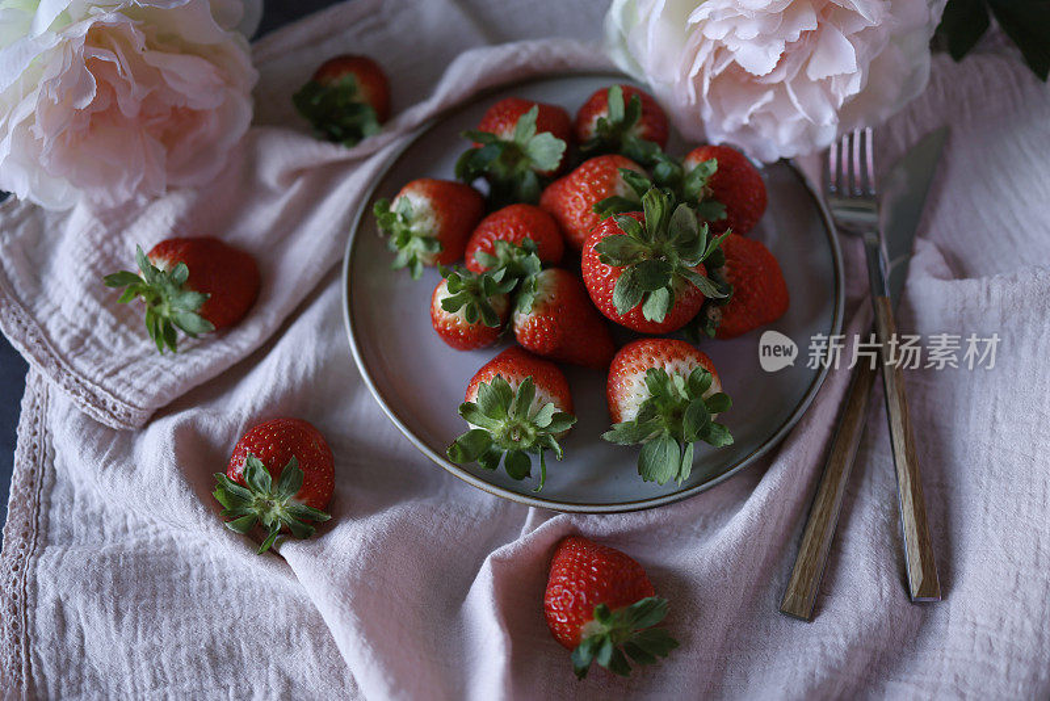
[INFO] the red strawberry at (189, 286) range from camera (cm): 48.7
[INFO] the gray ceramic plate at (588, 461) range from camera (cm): 46.1
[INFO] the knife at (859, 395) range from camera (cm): 48.1
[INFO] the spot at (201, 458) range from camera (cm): 47.5
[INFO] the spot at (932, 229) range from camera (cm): 52.2
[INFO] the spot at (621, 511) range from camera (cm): 44.8
